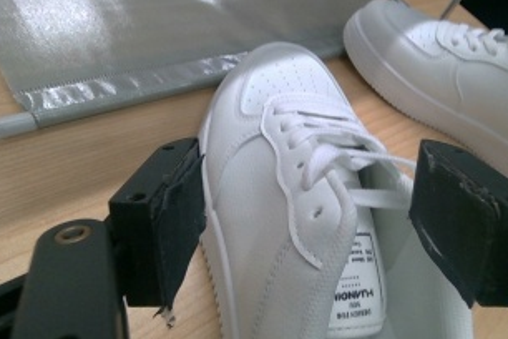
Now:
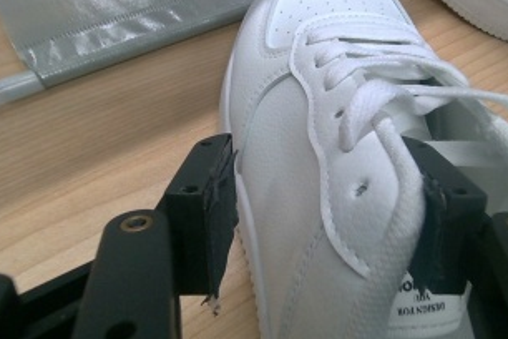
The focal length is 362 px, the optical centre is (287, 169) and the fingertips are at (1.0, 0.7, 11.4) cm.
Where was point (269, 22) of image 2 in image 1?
[243, 94]
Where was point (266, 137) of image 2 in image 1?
[240, 181]
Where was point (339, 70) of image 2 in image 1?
[299, 135]
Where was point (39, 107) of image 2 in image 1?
[29, 144]
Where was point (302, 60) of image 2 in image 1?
[271, 126]
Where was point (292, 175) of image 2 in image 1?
[262, 208]
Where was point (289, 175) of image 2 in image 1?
[259, 208]
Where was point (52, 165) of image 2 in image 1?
[39, 196]
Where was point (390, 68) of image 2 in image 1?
[335, 137]
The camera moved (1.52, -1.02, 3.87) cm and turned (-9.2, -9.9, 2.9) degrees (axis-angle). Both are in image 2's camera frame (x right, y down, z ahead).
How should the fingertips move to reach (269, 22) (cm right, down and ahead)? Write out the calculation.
Same point in image 1: (243, 94)
Lens distortion: small
With the camera's turn undone = (243, 94) rotated by (9.2, 9.9, -2.9) degrees = (300, 32)
Shift in x = 300 - 269 = 31 px
Pixels from centre = 300 - 287 = 13 px
Depth = (focal length × move right - pixels from centre × move ahead) / shift = (362 × 1.52 - 13 × 3.87) / 31 = (550.24 - 50.31) / 31 = 499.93 / 31 = 16.1 cm
Right of the camera = (x - centre x) × depth / focal length = (269 - 287) × 16.1 / 362 = -0.8 cm
Down from the camera = (y - centre y) × depth / focal length = (22 - 169) × 16.1 / 362 = -6.5 cm
From the fingertips = (right, down, depth) - fingertips = (-0.8, -6.5, 16.1) - (1.0, 0.7, 11.4) = (-1.8, -7.2, 4.7) cm
Between the fingers? no
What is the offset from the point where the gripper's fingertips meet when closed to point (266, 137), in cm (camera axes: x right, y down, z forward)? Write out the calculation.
Same point in image 1: (240, 181)
Lens distortion: small
With the camera's turn undone = (240, 181) rotated by (9.2, 9.9, -2.9) degrees = (302, 123)
Shift in x = 302 - 266 = 36 px
Pixels from centre = 302 - 287 = 15 px
Depth = (focal length × move right - pixels from centre × move ahead) / shift = (362 × 1.52 - 15 × 3.87) / 36 = (550.24 - 58.05) / 36 = 492.19 / 36 = 13.7 cm
Right of the camera = (x - centre x) × depth / focal length = (266 - 287) × 13.7 / 362 = -0.8 cm
Down from the camera = (y - centre y) × depth / focal length = (137 - 169) × 13.7 / 362 = -1.2 cm
From the fingertips = (right, down, depth) - fingertips = (-0.8, -1.2, 13.7) - (1.0, 0.7, 11.4) = (-1.8, -1.9, 2.3) cm
Between the fingers? no
